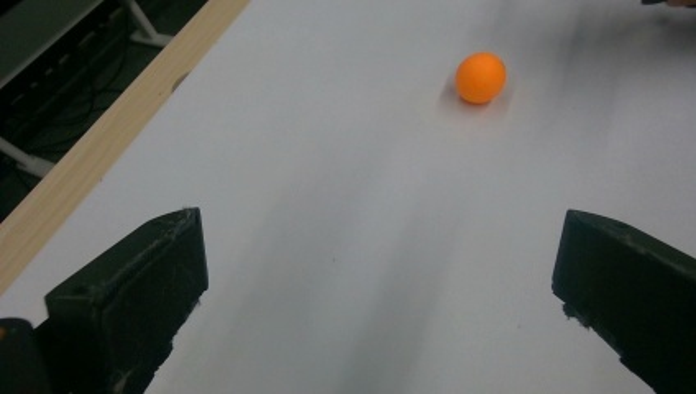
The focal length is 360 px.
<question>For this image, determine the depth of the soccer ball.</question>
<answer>I'd need a view that shows the soccer ball, and this one doesn't.</answer>
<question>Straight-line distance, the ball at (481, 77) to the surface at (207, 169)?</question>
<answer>about 24.9cm</answer>
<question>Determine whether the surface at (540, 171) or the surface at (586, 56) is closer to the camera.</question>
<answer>the surface at (540, 171)</answer>
